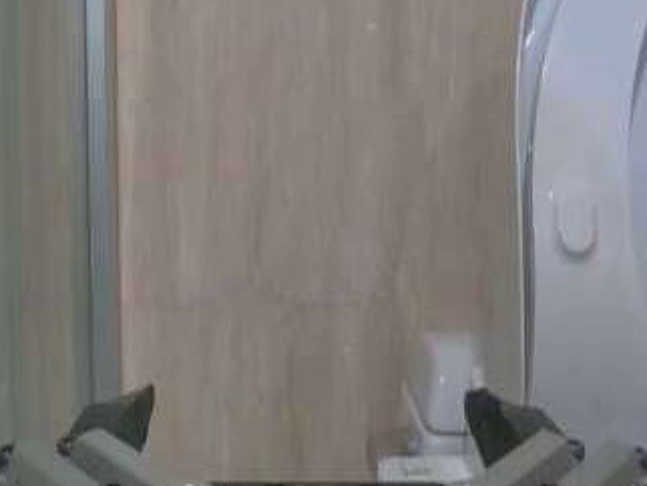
Q1. Depth-wise, pixel (577, 396) or pixel (280, 298): which comes first?
A1. Pixel (577, 396)

Q2. What's the distance between pixel (577, 396) and pixel (280, 298)?
A2. 39.2 cm

Q3. Tell me the distance from the viewpoint to pixel (495, 51).
A3. 84.0 cm

Q4. Quick one: depth of pixel (402, 454)?
A4. 68.0 cm

